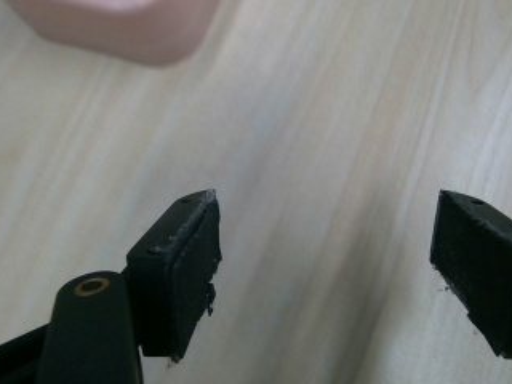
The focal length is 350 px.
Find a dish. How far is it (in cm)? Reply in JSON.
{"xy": [116, 28], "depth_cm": 13.0}
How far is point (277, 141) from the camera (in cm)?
14.5
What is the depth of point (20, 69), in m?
0.16
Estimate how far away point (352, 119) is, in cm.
14.6
